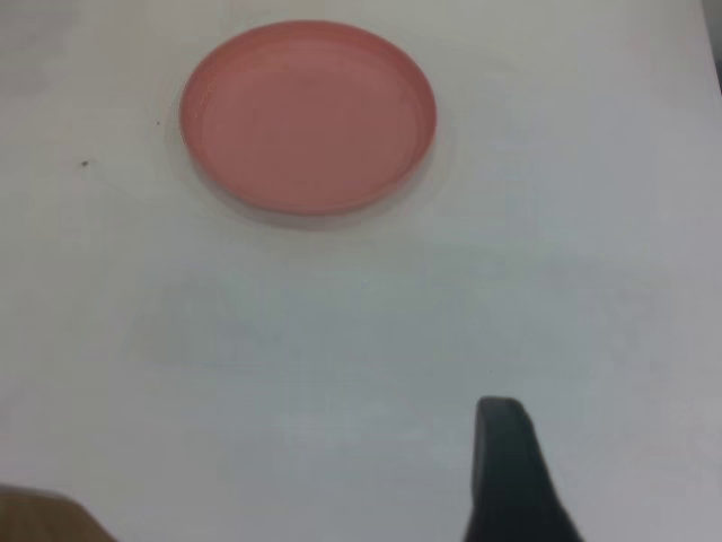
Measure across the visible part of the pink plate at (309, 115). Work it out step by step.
Real size ≈ 20.1 cm
Edge pixels: (181, 117), (436, 117)
Apparent size = 436 - 181 = 255 px
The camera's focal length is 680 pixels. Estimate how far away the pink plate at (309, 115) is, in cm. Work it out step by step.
Depth = focal length * real size / apparent size = 680 * 20.1 / 255 = 53.6 cm
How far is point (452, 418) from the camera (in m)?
0.440
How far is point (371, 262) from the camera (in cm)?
49.5
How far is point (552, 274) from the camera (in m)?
0.497
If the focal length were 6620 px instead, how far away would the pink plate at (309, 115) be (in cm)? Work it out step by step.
Depth = focal length * real size / apparent size = 6620 * 20.1 / 255 = 521.8 cm
